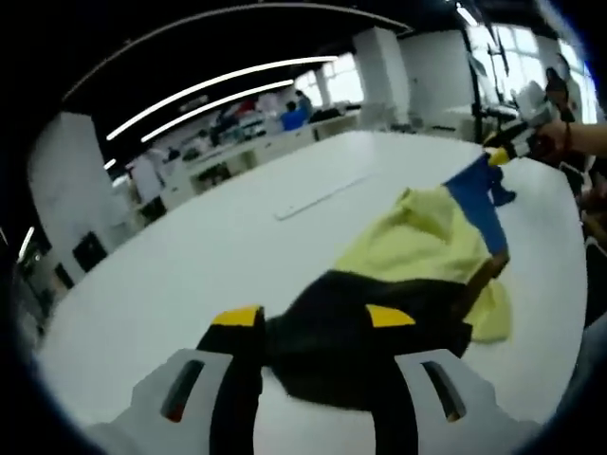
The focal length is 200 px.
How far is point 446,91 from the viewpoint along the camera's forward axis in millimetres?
2734

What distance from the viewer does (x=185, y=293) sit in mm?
291

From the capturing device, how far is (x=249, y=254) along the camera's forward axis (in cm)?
34.3

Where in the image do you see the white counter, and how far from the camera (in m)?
(170, 276), 0.349 m

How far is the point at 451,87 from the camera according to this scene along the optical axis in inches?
101.43

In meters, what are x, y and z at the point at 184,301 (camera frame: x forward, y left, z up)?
(0.273, 0.215, -0.134)

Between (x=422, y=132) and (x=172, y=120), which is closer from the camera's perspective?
(x=422, y=132)

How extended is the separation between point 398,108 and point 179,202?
4064 mm

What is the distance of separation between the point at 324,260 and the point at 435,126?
14.786 ft

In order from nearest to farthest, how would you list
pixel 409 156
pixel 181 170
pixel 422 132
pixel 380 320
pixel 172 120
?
pixel 380 320
pixel 409 156
pixel 181 170
pixel 422 132
pixel 172 120

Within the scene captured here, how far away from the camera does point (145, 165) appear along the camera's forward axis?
4.854 feet

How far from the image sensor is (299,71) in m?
5.04

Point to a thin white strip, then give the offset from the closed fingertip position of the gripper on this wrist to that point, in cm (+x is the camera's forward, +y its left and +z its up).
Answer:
[318,194], offset (34.8, -1.9, 11.7)

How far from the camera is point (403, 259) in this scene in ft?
0.65

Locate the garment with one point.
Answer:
(407, 276)

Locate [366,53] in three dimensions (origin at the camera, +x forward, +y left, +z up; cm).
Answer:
(302.8, -117.8, 360.3)

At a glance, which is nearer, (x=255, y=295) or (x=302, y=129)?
(x=255, y=295)

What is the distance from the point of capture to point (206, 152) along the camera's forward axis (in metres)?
4.70

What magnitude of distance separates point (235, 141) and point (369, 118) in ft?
12.66

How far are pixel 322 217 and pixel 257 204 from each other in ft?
0.74
